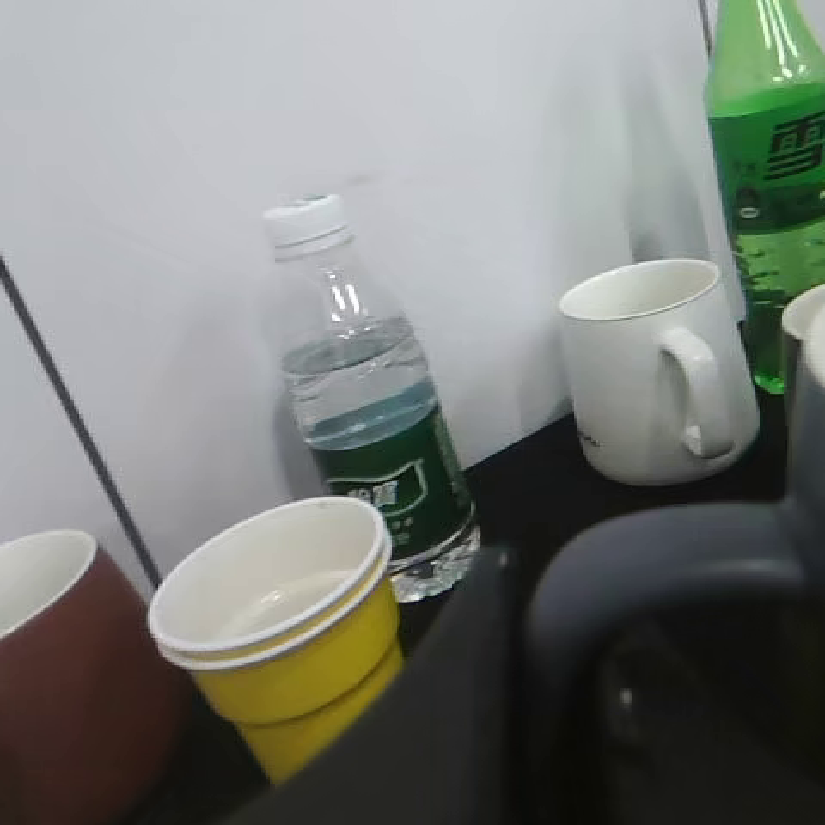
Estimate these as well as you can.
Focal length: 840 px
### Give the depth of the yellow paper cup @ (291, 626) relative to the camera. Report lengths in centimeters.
22

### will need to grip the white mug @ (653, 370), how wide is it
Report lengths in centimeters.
8

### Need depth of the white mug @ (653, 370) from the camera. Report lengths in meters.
0.37

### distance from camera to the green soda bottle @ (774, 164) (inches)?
15

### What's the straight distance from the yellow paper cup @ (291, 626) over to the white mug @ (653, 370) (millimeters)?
203

